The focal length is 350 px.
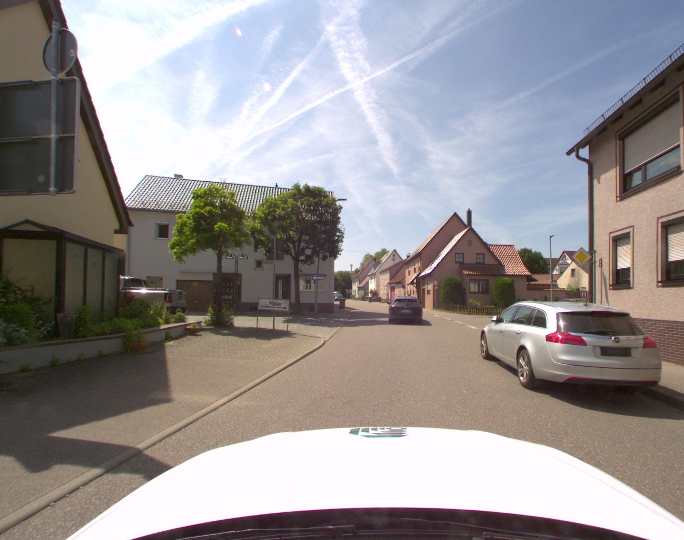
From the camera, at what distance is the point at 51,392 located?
547 centimetres

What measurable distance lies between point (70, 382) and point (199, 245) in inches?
323

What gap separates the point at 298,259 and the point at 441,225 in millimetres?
26646

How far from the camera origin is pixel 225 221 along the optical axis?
16.5 meters

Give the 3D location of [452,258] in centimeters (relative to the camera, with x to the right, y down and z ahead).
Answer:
(1107, -108, 3400)

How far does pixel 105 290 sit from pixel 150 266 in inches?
614

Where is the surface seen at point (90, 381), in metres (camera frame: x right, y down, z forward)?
(-4.02, 1.80, 6.02)

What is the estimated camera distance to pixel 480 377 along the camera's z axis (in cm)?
631

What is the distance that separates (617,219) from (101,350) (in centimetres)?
1301

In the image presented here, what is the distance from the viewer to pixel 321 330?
51.9 feet

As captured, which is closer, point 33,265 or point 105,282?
point 33,265

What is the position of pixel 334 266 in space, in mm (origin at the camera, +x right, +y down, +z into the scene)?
(-391, -215, 26266)

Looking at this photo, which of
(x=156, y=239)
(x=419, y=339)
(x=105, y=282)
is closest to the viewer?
(x=105, y=282)

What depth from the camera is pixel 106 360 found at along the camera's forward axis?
7.58m

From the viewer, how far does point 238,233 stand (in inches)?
584

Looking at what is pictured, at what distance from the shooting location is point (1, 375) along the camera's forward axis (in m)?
6.07

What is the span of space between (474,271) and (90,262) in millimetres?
30069

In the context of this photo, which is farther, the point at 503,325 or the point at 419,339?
the point at 419,339

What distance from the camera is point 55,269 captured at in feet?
25.9

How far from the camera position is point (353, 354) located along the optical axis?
919 cm

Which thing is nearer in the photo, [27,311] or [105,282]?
[27,311]

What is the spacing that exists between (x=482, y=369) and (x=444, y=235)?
34.0 m

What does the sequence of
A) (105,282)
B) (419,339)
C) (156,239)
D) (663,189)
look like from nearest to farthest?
(663,189), (105,282), (419,339), (156,239)
